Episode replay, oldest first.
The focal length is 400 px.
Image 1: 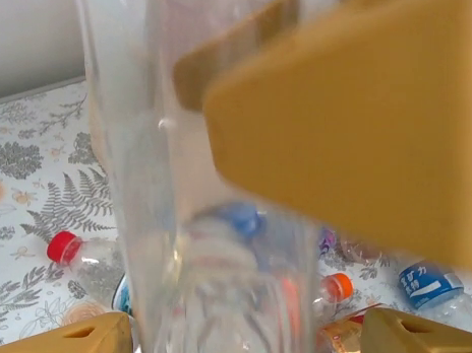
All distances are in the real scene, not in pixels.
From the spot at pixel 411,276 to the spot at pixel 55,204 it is 44 centimetres.
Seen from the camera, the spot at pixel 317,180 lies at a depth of 5 centimetres.
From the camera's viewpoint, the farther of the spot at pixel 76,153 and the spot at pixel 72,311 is the spot at pixel 76,153.
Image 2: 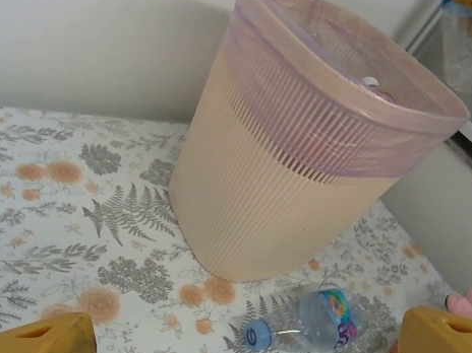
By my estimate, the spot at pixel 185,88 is 74 centimetres from the camera.
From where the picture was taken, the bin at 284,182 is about 40 centimetres away.
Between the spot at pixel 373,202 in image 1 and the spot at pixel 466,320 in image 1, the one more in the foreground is the spot at pixel 373,202 in image 1.
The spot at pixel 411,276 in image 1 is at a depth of 50 centimetres.
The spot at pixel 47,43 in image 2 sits 57 centimetres from the camera.
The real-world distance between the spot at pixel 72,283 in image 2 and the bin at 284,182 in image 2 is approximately 24 centimetres.
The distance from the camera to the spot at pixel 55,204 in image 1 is 46 centimetres.
